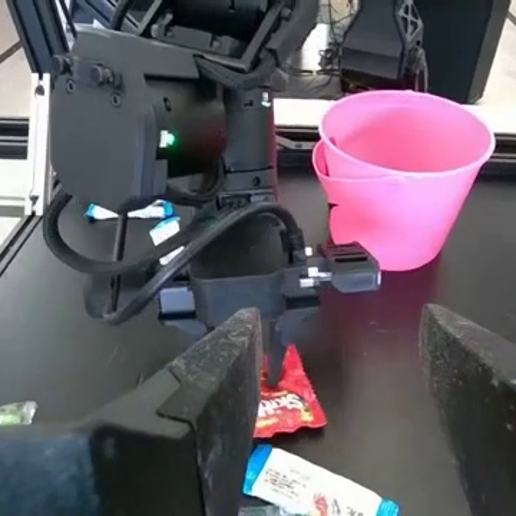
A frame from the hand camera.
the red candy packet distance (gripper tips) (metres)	0.224
